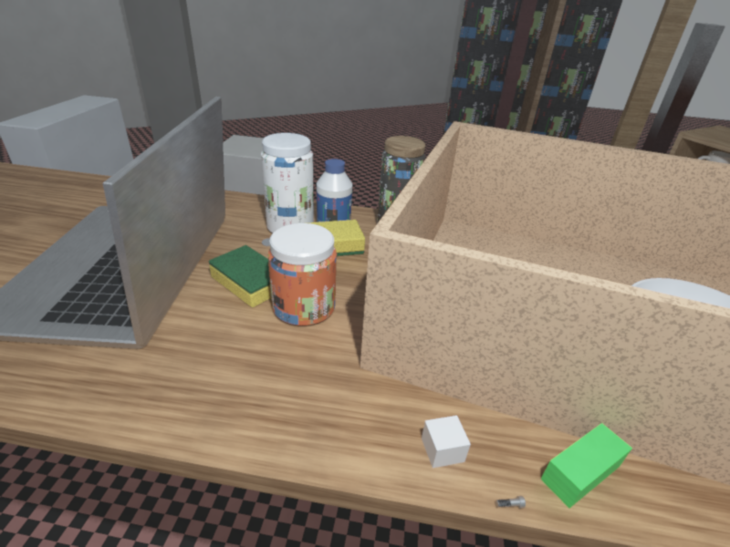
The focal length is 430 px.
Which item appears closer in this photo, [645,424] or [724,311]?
[724,311]

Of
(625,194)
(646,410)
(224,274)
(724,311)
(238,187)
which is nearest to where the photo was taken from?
(724,311)

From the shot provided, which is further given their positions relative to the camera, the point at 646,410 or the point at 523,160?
the point at 523,160

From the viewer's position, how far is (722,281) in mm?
662

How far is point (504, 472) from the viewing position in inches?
15.26

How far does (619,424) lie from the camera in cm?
39.7

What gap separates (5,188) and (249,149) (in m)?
1.08

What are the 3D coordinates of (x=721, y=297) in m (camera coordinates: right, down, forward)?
(0.441, 0.030, 0.538)

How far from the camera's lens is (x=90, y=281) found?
558 millimetres

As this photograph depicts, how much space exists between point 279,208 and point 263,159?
76mm

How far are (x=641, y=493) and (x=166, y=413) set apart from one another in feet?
1.44

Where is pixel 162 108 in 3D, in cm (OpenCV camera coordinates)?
(-101.5, -82.7, 218.5)

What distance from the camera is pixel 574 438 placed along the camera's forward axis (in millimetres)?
421

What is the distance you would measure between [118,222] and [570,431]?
18.39 inches

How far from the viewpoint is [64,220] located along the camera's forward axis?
70.5 cm

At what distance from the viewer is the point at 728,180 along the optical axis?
23.53 inches

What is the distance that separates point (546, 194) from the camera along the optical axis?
692 millimetres

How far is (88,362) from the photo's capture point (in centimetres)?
46.4

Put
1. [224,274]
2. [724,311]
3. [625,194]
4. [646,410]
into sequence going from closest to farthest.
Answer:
1. [724,311]
2. [646,410]
3. [224,274]
4. [625,194]

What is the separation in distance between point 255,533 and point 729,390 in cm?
94.9

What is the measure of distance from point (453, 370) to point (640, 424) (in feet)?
0.55

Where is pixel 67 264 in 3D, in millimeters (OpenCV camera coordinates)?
(-401, -12, 586)

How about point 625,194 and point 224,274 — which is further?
point 625,194
